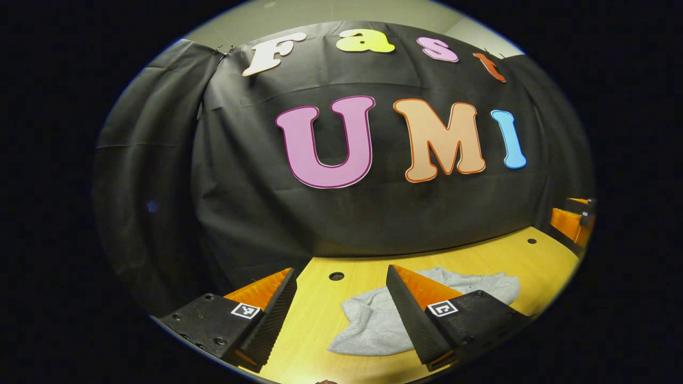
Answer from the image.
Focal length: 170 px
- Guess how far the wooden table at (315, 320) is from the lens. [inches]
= 12.8
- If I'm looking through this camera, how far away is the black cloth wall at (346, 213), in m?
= 0.543
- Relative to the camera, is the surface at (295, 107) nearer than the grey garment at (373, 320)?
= nope
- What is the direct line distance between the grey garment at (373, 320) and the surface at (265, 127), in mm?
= 712
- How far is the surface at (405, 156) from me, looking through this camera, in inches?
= 18.8
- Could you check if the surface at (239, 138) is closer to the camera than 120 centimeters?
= yep
